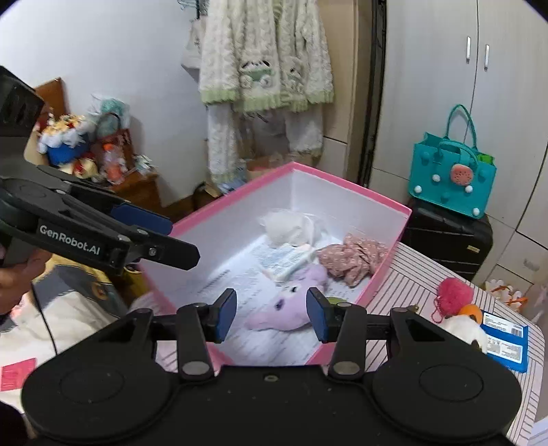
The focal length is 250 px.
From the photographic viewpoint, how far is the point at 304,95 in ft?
3.146

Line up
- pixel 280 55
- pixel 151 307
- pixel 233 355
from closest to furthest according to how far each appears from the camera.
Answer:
pixel 233 355
pixel 151 307
pixel 280 55

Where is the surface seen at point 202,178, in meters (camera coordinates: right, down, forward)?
(-0.449, -0.396, 1.640)

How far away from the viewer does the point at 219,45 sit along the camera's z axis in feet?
2.170

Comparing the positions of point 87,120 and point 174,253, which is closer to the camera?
point 174,253

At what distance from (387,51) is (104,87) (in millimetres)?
1285

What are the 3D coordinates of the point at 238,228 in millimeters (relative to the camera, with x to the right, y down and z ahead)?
(-46, -14, 375)

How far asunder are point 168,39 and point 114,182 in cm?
83.7

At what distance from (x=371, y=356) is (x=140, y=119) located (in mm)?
1443

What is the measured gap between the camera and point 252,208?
0.379m

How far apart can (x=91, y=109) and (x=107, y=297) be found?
34.07 inches

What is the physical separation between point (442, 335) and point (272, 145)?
4.965 feet

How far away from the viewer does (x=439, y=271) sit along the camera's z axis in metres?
0.366

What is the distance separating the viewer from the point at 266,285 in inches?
13.95

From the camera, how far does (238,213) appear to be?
1.182ft

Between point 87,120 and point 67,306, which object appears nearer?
point 67,306

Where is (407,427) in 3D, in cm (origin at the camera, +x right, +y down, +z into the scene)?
(2.7, 3.7, 3.4)

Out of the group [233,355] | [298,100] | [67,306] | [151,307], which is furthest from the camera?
[298,100]

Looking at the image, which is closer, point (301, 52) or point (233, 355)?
point (233, 355)

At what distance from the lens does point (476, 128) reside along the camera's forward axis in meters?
0.636

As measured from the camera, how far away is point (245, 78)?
2.562 feet

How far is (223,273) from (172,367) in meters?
0.157

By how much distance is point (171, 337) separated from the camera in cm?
8.8
